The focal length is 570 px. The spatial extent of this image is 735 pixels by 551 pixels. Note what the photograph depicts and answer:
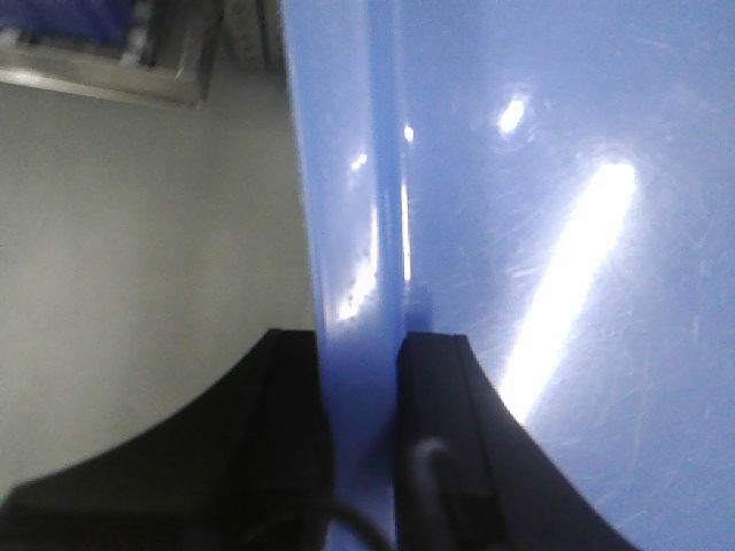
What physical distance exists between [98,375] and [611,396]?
1051 mm

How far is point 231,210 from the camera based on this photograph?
1.110m

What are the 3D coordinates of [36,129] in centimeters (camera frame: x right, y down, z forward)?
(-59.9, -22.9, 107.7)

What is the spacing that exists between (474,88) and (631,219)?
0.188 ft

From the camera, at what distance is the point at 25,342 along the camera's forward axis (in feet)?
3.504

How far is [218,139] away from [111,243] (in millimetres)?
283

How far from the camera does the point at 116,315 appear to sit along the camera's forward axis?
1063 millimetres

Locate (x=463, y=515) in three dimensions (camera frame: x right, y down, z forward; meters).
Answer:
(0.013, 0.032, 0.069)

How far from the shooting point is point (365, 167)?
0.103 meters

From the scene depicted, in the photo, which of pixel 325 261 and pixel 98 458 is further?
pixel 325 261

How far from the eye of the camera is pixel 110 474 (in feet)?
0.215

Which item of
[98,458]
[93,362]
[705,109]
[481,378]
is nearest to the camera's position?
[98,458]

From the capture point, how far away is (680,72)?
16.5cm

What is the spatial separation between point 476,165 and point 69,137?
109.7 centimetres

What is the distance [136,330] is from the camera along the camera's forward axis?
1.063 meters

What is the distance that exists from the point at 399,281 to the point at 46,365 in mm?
1092

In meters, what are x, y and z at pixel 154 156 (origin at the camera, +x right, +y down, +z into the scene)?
(-0.390, -0.183, 1.114)

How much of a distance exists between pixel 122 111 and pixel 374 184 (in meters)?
1.211

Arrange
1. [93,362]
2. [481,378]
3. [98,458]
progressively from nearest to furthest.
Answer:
1. [98,458]
2. [481,378]
3. [93,362]

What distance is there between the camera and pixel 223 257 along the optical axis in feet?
3.645

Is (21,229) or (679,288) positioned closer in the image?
(679,288)

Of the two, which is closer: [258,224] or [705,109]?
[705,109]

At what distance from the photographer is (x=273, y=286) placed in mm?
1117
